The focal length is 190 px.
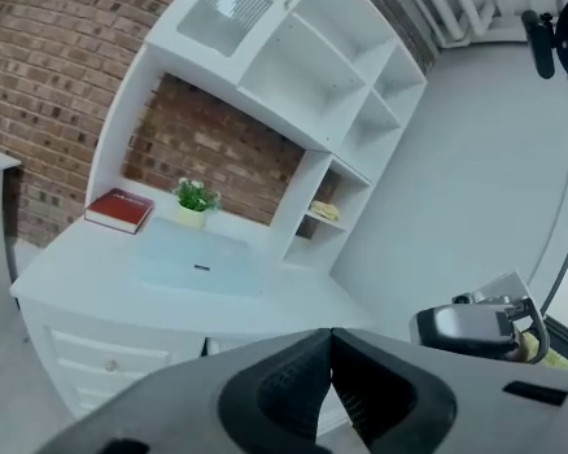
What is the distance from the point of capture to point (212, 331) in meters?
0.388

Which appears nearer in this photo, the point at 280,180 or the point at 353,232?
the point at 280,180

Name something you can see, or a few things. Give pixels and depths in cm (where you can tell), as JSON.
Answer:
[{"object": "white shelves", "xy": [301, 47]}, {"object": "red book", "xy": [118, 209]}, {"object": "small plant", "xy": [191, 197], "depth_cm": 73.7}]

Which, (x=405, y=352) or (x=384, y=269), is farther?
(x=384, y=269)

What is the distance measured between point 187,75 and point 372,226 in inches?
47.52

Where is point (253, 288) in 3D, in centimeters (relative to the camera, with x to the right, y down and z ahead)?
(-9.0, 17.4, 55.0)

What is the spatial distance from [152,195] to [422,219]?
129.1 centimetres

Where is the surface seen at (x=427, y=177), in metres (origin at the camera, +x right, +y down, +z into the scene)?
(0.809, -0.303, 0.913)

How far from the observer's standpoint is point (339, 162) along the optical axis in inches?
29.10

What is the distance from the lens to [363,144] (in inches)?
37.56

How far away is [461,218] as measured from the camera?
27.63 inches

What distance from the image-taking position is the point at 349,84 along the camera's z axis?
0.708m

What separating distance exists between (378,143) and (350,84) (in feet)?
1.065

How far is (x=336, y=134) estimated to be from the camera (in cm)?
72.4

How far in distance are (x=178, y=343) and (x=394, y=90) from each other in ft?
4.636

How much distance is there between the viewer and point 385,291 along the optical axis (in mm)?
960

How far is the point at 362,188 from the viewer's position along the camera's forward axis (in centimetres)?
89.0
